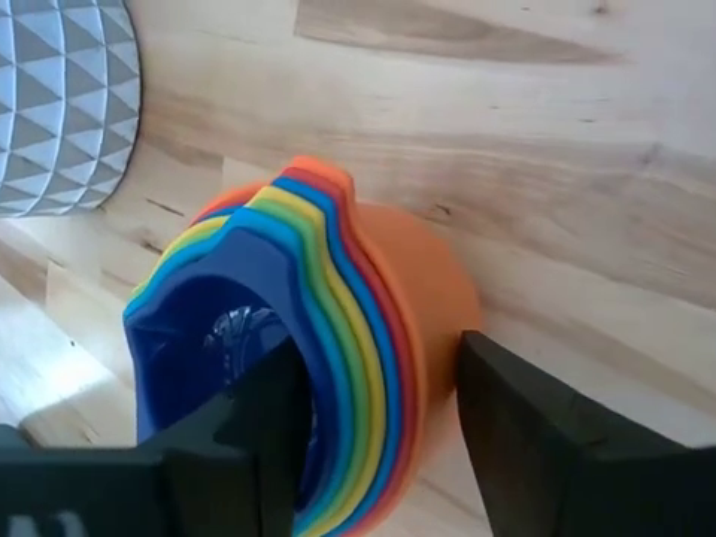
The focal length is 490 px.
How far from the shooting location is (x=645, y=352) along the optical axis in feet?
0.379

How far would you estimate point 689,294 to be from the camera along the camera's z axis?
0.110 metres

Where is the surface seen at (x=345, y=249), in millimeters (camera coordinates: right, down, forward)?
(-3, -4, 93)

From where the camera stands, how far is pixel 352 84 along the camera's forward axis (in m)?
0.147

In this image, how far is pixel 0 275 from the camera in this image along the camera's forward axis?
0.277 meters

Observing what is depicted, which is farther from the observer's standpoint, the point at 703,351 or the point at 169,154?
the point at 169,154

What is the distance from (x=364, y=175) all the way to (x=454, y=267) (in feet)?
0.135

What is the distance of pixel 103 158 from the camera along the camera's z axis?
7.68 inches

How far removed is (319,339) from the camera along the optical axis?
0.087 meters

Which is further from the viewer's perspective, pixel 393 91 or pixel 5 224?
pixel 5 224

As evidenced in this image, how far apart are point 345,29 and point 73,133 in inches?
4.50

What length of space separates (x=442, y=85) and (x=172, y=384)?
10.5cm

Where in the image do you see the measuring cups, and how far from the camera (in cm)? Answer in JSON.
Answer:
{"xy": [299, 299], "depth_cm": 8.7}

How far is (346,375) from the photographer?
0.088 metres

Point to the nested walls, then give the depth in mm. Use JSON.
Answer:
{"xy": [373, 372], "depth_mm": 90}

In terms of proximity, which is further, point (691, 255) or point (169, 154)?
point (169, 154)

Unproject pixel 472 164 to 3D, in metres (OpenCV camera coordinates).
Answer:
(0.030, -0.028, 0.132)

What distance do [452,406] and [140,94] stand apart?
174 millimetres

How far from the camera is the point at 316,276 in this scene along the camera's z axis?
0.089m
